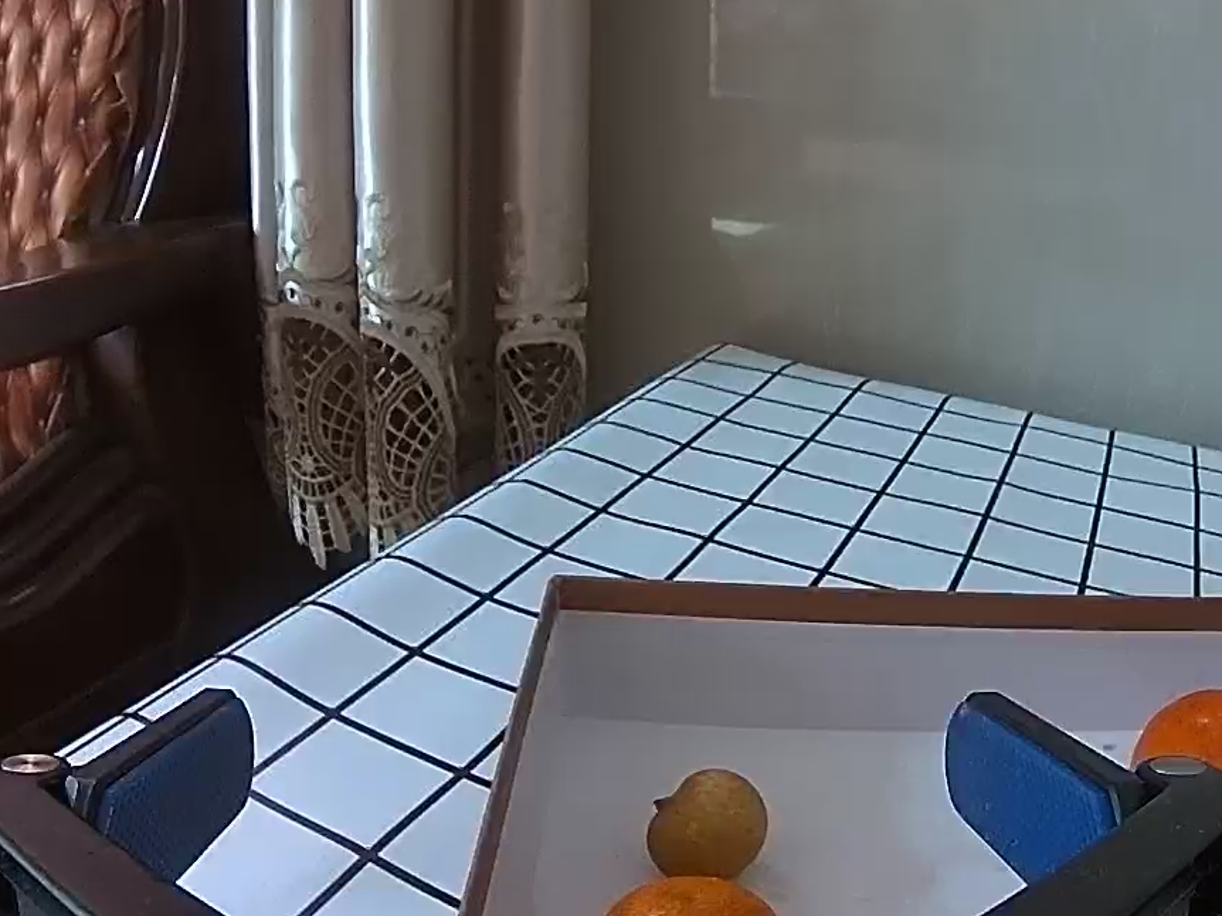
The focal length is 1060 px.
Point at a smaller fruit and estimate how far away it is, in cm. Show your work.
Position in the image: (710, 825)
Opposite edges: (651, 820), (766, 826)
Apparent span = √((766 - 651)² + (826 - 820)²) = 115 px
Physical span ≈ 2.7 cm
Distance from the camera = focal length · physical span / apparent span = 1060 · 2.7 / 115 = 24.9 cm
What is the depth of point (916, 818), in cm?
25.6
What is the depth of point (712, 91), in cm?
62.4
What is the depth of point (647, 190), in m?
0.664
